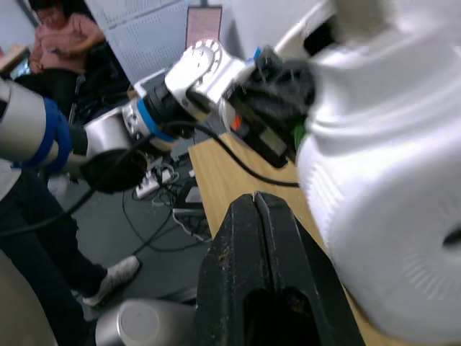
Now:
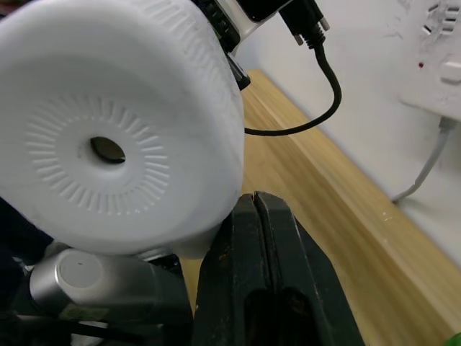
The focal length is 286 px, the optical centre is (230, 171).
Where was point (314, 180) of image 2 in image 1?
hidden
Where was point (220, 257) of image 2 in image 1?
on the gripper
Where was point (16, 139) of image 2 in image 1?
out of view
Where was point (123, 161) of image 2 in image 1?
out of view
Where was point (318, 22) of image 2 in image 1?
moved
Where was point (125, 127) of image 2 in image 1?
out of view
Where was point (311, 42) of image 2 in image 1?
moved
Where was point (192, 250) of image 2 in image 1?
on the gripper
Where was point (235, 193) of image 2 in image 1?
moved
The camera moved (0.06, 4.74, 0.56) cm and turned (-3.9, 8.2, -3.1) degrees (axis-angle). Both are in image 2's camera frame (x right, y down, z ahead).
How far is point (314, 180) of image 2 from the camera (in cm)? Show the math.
Match in image 1: hidden, so can't triangulate
Depth ≈ 44.0 cm
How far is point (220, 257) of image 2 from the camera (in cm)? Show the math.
Match in image 1: it moves with the camera, so can't triangulate
Depth ≈ 6.3 cm
